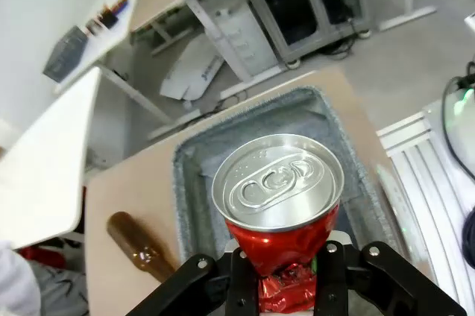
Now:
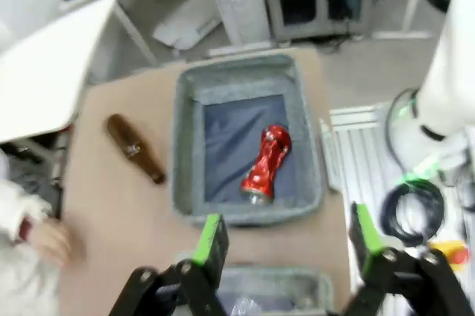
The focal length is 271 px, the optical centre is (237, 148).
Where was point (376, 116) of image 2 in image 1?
[429, 123]
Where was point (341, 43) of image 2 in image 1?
[352, 45]
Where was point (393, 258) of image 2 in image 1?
on the gripper
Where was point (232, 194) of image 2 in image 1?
hidden
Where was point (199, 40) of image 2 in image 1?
[207, 85]
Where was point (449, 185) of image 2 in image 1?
out of view
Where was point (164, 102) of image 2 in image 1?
[171, 182]
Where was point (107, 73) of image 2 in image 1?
[122, 146]
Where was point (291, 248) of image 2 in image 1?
out of view
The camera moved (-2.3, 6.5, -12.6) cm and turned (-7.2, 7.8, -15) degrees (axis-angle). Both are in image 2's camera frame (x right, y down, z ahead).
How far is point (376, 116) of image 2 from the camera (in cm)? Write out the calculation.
In image 1: (429, 123)
Lens distortion: too large to triangulate
Depth ~ 60.1 cm
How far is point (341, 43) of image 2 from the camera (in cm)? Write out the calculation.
In image 1: (352, 45)
Lens distortion: too large to triangulate
Depth ~ 157.5 cm
